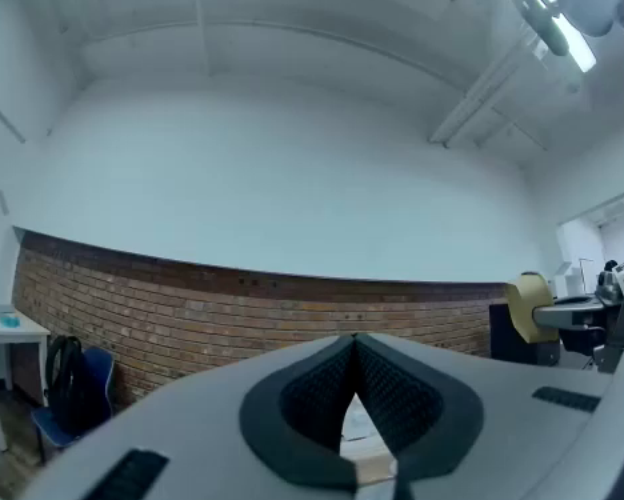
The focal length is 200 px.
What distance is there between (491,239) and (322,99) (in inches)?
78.91

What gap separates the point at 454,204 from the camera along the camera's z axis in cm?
142.4

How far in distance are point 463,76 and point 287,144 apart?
171.0cm

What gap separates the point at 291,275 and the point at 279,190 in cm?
52.6

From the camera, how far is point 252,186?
1204 millimetres

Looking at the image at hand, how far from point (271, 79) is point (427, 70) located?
137.7 centimetres

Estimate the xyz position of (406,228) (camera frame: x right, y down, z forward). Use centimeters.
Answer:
(64.9, -14.7, 128.9)

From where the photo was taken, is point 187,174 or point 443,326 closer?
point 187,174

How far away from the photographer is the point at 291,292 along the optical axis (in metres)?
1.215

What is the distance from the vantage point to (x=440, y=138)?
1.526 m

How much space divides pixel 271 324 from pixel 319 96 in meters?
1.814

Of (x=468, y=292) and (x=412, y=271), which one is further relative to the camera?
(x=468, y=292)

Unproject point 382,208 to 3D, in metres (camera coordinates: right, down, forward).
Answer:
(0.475, -0.285, 1.298)

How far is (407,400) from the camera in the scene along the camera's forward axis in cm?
6.4

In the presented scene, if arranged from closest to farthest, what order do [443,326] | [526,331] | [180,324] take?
[526,331] → [180,324] → [443,326]

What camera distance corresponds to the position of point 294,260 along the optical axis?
3.716ft

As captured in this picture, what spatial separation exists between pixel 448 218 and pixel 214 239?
168.1 centimetres

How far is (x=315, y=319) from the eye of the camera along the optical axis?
1.189 m

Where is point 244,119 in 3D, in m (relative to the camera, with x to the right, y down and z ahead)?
(-0.526, -0.948, 1.318)

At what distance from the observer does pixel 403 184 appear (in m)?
1.382

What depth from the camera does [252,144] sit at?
1276mm

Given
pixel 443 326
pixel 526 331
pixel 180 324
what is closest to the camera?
pixel 526 331

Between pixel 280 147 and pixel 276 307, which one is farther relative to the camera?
pixel 280 147
